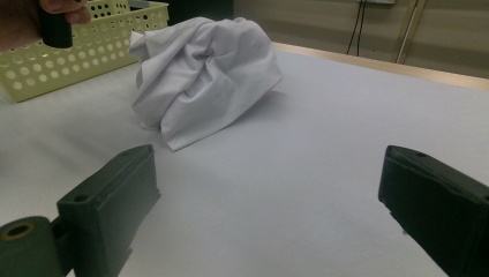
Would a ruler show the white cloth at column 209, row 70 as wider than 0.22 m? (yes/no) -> No.
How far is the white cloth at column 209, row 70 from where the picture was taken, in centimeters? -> 25.6 cm.
